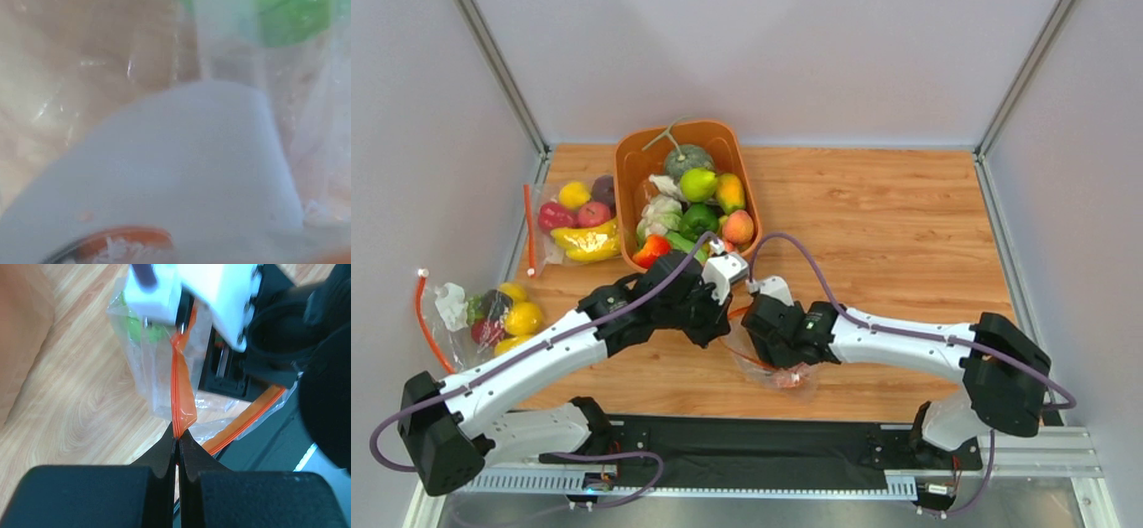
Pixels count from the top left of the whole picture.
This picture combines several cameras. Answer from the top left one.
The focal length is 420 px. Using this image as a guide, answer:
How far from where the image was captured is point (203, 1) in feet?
0.516

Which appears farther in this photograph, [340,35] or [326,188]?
[326,188]

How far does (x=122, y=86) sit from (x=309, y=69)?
2.95 inches

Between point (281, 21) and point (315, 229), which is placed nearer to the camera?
point (281, 21)

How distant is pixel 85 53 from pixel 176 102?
4.1 cm

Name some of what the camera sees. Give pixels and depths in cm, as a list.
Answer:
- white label (157, 177): 16.2 cm

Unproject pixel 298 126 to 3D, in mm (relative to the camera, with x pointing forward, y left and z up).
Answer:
(174, -51, 2)

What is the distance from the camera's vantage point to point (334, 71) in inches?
6.57

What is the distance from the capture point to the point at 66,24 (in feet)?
0.543

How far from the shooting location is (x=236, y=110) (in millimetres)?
169

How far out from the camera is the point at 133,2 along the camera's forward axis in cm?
16.2

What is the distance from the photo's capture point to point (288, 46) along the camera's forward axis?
6.42 inches

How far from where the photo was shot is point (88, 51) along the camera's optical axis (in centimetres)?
16.8

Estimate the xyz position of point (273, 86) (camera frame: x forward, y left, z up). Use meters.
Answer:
(0.169, -0.039, 0.018)

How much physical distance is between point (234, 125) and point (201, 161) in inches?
0.78

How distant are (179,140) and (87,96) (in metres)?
0.042

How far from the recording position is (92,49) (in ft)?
0.552
